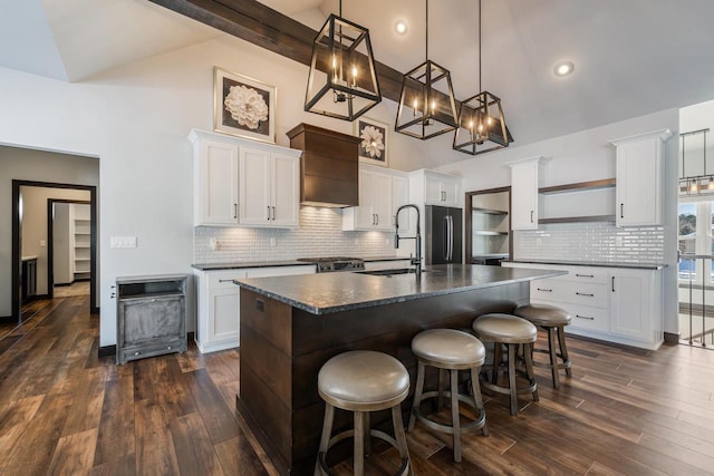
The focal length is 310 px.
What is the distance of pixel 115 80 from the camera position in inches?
133

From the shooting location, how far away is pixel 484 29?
152 inches

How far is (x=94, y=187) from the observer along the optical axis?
4.83 metres

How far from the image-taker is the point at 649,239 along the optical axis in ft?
12.5

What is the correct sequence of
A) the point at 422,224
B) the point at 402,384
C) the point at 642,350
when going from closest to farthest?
the point at 402,384, the point at 642,350, the point at 422,224

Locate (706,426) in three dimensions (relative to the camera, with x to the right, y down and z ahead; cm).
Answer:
(228, 123, 202)

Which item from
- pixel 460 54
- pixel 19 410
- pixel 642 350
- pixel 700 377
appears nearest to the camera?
pixel 19 410

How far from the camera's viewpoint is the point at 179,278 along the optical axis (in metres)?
3.41

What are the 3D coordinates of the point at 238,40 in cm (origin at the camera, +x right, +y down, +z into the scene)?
(-156, -260, 409)

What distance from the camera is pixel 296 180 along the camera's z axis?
423 cm

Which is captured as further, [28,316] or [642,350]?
[28,316]

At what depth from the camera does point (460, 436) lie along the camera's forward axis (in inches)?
69.3

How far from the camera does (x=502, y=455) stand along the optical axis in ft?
5.70

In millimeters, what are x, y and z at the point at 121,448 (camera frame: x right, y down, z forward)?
(-1359, 1214, 1788)

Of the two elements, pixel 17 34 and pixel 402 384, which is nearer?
pixel 402 384

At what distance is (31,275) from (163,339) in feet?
15.2

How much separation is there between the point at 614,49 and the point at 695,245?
17.9 ft

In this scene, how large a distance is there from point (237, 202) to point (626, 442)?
3967 millimetres

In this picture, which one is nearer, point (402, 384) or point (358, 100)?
point (402, 384)

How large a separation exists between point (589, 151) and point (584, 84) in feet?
2.96

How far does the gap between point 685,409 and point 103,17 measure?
5.53 m

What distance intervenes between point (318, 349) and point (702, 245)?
27.8ft

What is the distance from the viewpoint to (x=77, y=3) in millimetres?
2389
